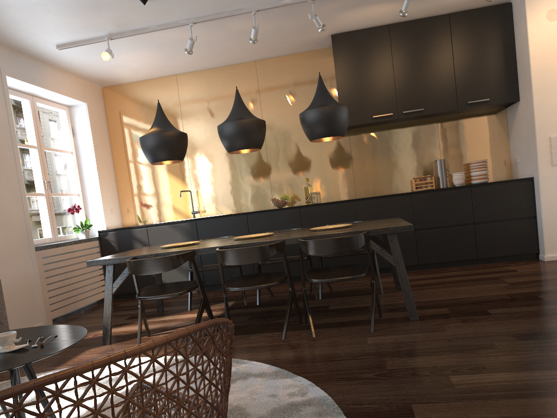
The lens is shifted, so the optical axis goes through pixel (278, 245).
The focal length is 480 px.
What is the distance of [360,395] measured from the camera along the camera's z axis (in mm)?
2246

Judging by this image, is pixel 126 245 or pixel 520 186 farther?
pixel 126 245

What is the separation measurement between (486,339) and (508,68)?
372 centimetres

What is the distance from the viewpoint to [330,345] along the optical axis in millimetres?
3064

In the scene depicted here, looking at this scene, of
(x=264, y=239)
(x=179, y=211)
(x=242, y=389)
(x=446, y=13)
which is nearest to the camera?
(x=242, y=389)

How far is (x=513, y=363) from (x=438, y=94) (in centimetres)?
381

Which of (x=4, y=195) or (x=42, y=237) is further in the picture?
(x=42, y=237)

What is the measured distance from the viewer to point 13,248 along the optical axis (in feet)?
14.8

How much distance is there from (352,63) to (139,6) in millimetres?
2437

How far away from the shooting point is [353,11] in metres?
4.91

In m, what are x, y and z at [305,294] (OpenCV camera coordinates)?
(0.20, 0.36, 3.51)

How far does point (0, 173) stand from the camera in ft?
14.6

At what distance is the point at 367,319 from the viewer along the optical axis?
11.8ft

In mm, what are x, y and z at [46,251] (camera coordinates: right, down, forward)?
(-2396, 62, 4968)

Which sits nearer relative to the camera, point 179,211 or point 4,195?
point 4,195

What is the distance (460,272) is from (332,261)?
138 cm

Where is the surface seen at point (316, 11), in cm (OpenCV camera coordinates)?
(38, -233, 480)

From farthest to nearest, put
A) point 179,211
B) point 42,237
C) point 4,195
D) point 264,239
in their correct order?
point 42,237, point 179,211, point 4,195, point 264,239

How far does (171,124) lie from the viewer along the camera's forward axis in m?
4.12

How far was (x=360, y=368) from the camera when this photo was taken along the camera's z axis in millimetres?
2605

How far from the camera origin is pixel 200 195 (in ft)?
21.1

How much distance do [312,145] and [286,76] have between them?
0.93 meters

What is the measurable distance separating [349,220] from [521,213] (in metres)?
1.83
